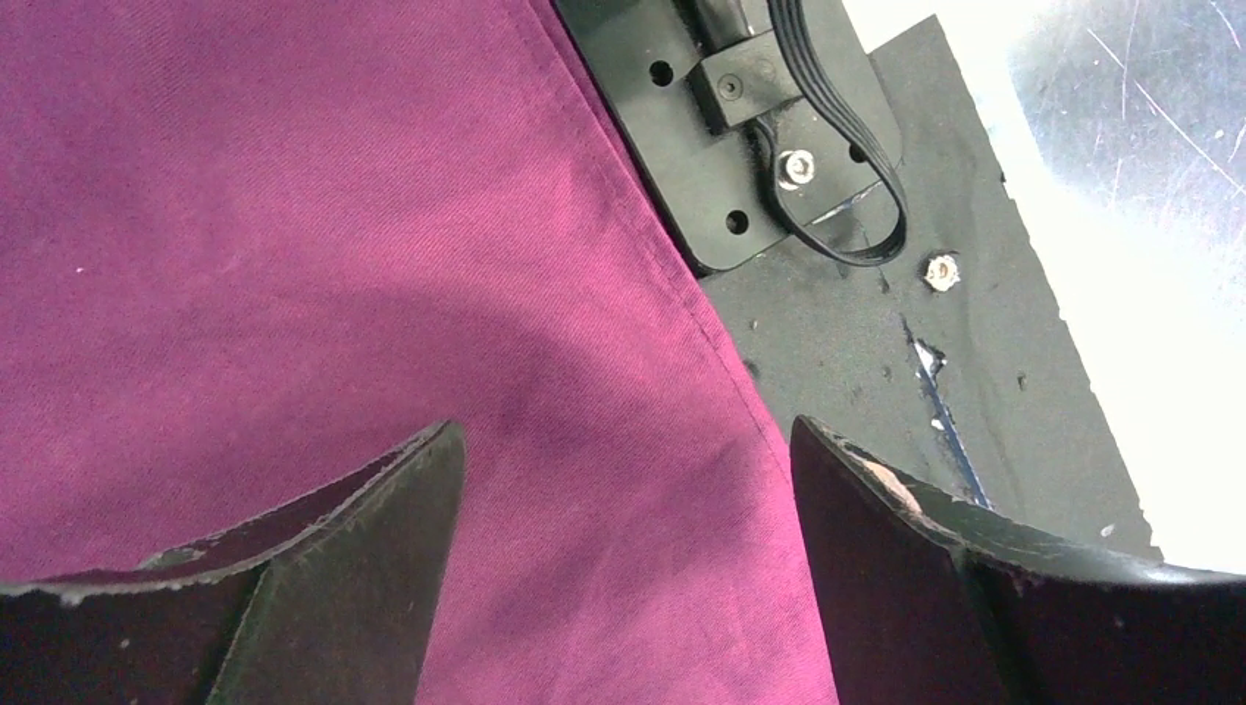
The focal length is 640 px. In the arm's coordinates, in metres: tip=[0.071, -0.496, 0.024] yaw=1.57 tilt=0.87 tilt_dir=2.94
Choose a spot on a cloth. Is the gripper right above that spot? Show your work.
Cloth: pixel (335, 246)
Going straight down, the gripper lands at: (615, 427)
Gap right in the image ≈ -0.064 m
Gap up in the image ≈ 0.044 m
Image right, in the arm's axes = (cos(yaw), sin(yaw)) = (cos(1.57), sin(1.57)) = (0.001, 1.000)
Image up, in the arm's axes = (-sin(yaw), cos(yaw)) = (-1.000, 0.001)
Move = gap right × image right + gap up × image up = -0.064 × (0.001, 1.000) + 0.044 × (-1.000, 0.001) = (-0.044, -0.064) m
Goal = tip + move = (0.071, -0.496) + (-0.044, -0.064) = (0.027, -0.560) m
Distance to move = √((-0.044)² + (-0.064)²) = 0.078 m
Lined up (within 0.02 m)? 0.078 ≥ 0.02, so no
